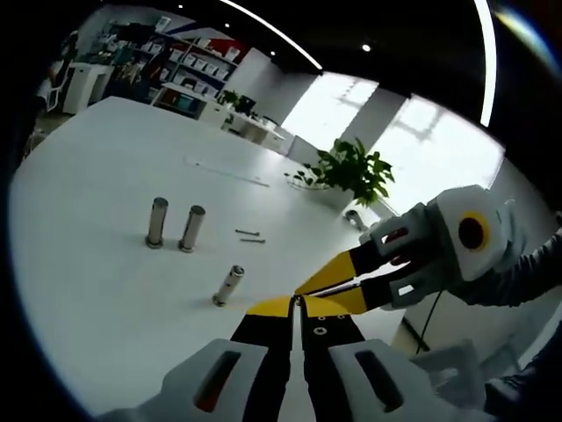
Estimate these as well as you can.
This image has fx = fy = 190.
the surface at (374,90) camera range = 8.3 ft
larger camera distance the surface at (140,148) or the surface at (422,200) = the surface at (422,200)
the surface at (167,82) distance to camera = 9.5 ft
